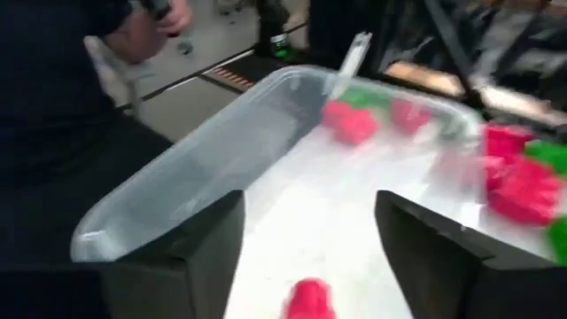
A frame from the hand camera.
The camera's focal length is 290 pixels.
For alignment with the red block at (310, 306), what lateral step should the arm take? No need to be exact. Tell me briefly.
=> Looks like 0.01 m right.
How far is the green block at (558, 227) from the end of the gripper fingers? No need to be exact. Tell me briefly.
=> 0.36 m in a straight line.
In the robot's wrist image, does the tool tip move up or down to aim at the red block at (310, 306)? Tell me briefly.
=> Down.
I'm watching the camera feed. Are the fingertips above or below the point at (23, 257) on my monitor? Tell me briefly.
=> The fingertips appear above the point at (23, 257) in the photo.
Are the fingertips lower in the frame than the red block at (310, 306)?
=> No.
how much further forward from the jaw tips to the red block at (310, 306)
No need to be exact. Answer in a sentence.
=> I'd say 0.06 m.
